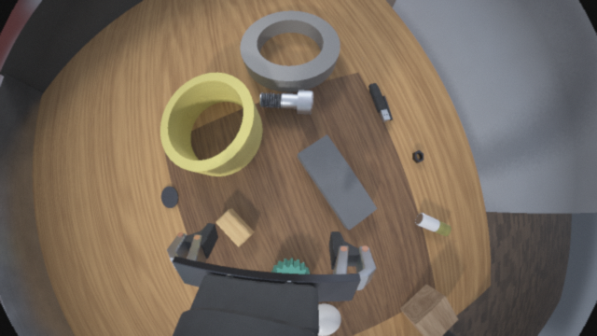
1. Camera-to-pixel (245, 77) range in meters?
0.217 metres
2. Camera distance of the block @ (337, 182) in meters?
0.186 metres
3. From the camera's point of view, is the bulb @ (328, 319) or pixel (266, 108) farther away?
pixel (266, 108)
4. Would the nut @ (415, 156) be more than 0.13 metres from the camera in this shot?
yes
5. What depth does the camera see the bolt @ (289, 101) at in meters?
0.193 metres
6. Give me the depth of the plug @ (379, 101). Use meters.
0.205 metres
